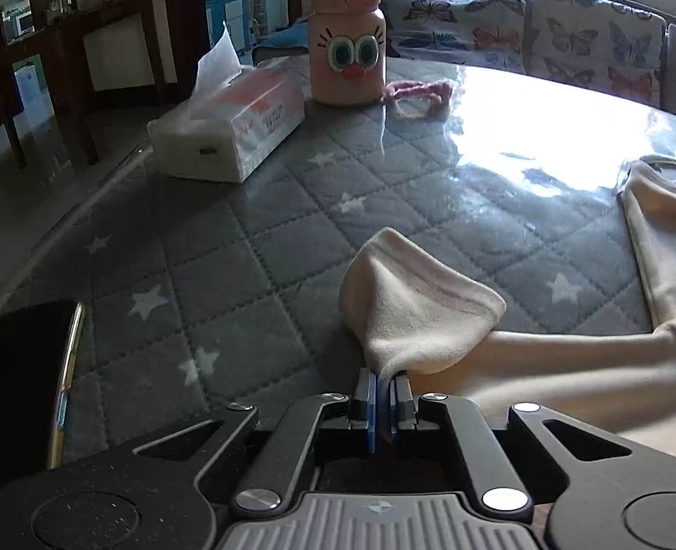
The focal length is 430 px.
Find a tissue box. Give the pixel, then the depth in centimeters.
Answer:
(231, 126), 28.2 centimeters

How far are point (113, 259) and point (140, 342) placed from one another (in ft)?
0.276

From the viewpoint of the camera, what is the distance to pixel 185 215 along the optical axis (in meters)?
0.290

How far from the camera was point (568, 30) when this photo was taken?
1.316m

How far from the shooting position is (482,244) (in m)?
0.249

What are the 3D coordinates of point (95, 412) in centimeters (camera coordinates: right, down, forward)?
(-12.2, 6.7, 17.7)

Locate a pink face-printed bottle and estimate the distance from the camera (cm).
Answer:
[348, 41], 36.4 cm

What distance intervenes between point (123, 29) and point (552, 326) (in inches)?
116.08

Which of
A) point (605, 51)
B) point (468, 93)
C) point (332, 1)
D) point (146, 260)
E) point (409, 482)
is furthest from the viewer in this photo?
point (605, 51)

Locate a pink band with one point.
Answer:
(419,95)

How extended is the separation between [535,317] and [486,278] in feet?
0.121

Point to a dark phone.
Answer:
(20, 388)

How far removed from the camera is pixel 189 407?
179 mm

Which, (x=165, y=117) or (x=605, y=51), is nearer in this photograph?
(x=165, y=117)

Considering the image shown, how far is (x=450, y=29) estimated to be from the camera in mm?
1456

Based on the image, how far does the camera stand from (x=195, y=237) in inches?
10.61

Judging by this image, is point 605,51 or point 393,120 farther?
point 605,51

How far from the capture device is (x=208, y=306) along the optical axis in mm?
224

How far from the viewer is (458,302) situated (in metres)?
0.178

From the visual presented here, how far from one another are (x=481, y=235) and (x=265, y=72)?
0.780 ft

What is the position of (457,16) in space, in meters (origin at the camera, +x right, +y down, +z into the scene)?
(0.459, -1.054, 1.436)
